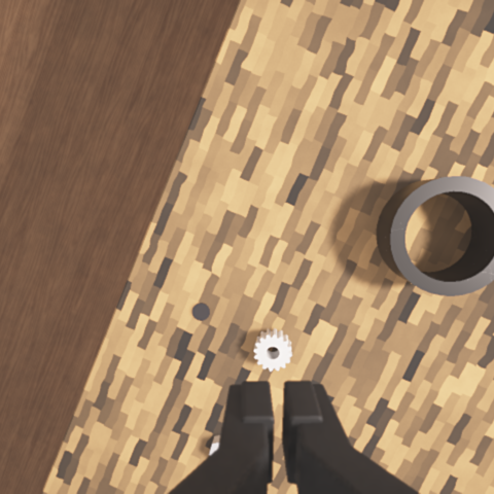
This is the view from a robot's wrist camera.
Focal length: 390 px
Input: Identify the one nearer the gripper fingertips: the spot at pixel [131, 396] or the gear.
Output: It would be the gear.
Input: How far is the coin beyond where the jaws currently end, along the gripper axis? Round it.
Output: 27cm from the fingertips.
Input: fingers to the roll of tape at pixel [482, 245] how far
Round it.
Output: About 32cm.
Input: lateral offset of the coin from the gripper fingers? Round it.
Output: 5cm to the left.
